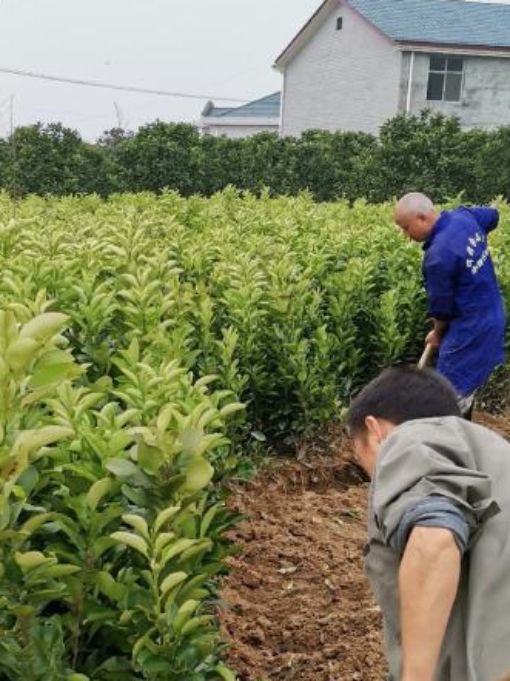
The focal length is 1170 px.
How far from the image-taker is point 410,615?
2236 millimetres

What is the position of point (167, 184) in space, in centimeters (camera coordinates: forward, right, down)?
(2510, -187, -324)

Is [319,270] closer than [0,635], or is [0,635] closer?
[0,635]

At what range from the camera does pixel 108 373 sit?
167 inches

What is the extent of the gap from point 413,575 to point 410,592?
0.04 meters

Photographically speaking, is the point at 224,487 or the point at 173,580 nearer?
the point at 173,580

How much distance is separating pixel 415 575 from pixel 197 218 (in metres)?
8.21

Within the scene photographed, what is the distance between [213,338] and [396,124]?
70.1 feet

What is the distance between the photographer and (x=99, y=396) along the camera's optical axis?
9.88ft

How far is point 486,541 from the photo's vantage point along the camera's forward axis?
235 centimetres

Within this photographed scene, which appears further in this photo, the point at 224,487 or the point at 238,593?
the point at 238,593

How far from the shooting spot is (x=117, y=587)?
248 cm

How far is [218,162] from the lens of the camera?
26.0m

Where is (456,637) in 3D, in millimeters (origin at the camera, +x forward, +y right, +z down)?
(2383, 413, 606)

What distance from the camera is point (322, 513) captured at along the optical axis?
6226 millimetres

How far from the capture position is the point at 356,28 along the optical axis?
3710cm

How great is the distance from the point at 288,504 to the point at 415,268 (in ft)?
9.14

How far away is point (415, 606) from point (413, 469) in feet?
0.90

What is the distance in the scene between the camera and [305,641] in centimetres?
472

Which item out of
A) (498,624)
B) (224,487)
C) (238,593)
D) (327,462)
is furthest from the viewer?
(327,462)

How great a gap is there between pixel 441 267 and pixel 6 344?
5259mm

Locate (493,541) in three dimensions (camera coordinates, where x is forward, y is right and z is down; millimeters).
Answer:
(2339, 471, 399)

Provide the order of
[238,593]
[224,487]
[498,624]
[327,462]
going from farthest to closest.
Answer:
[327,462]
[238,593]
[224,487]
[498,624]
